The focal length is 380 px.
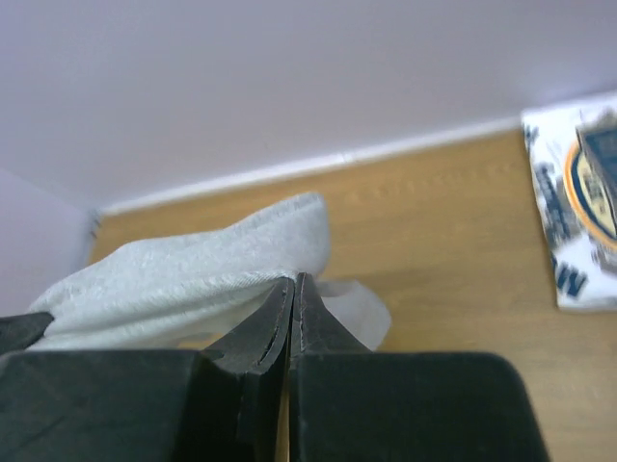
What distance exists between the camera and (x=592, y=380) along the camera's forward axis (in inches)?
14.93

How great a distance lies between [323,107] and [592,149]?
13.27 inches

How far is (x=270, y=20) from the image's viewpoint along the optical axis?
0.42 meters

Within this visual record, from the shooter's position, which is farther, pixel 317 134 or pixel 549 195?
pixel 317 134

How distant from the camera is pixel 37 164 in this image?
700mm

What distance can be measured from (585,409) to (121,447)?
1.555 ft

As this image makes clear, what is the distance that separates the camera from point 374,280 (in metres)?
0.52

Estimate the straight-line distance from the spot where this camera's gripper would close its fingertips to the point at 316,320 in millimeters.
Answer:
55

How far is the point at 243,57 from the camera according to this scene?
0.46 m

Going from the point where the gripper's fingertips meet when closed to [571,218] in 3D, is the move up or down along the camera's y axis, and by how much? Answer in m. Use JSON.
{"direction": "up", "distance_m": 0.037}

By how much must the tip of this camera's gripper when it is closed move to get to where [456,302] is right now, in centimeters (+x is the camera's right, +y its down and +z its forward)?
(18.4, 6.5, 31.4)

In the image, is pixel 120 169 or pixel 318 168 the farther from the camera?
pixel 120 169

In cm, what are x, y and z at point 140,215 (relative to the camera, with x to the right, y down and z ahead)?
(-35.3, -3.9, 78.8)

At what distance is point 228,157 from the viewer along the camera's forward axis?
653 millimetres

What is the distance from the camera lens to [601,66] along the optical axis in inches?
17.74

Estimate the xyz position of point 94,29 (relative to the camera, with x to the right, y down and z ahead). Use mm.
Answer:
(-249, -236, 434)

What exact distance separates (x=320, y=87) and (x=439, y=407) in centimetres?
51.4

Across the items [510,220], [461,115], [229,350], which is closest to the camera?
[229,350]

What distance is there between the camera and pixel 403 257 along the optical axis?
515 millimetres

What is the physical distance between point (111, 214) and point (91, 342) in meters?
0.63

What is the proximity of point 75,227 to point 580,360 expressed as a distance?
0.95 meters

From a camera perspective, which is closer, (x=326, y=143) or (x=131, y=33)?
(x=131, y=33)

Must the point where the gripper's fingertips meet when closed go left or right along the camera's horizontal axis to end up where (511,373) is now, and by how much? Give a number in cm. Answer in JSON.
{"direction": "right", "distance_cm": 2.3}

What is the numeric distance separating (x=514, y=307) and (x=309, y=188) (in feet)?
1.13

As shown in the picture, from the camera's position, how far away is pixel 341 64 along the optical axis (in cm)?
46.7

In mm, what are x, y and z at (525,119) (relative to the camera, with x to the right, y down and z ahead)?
(281, -149, 492)

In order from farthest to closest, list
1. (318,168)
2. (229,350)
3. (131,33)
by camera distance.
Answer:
(318,168) → (131,33) → (229,350)
